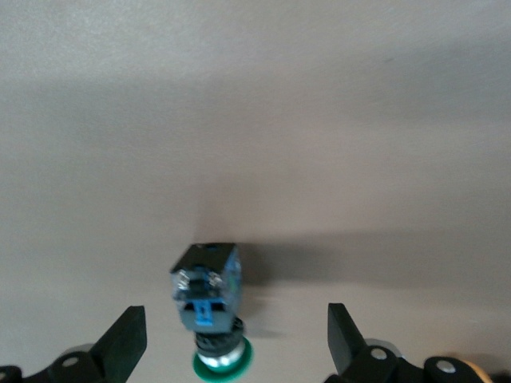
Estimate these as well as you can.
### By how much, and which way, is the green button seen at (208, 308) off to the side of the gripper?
1.4 centimeters left

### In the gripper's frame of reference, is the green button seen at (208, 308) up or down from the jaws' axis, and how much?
0.6 centimeters up

